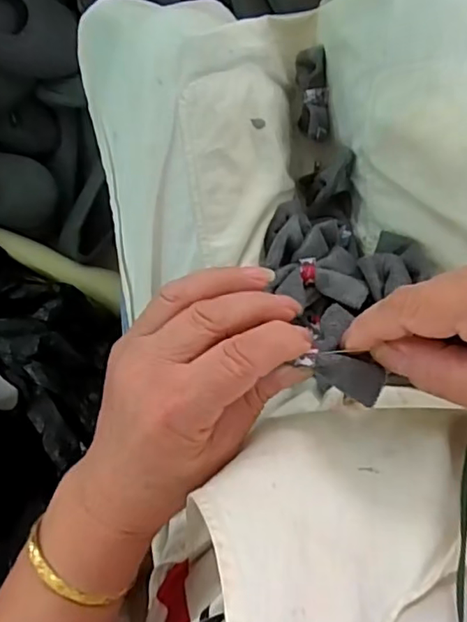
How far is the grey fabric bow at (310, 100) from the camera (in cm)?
43.4
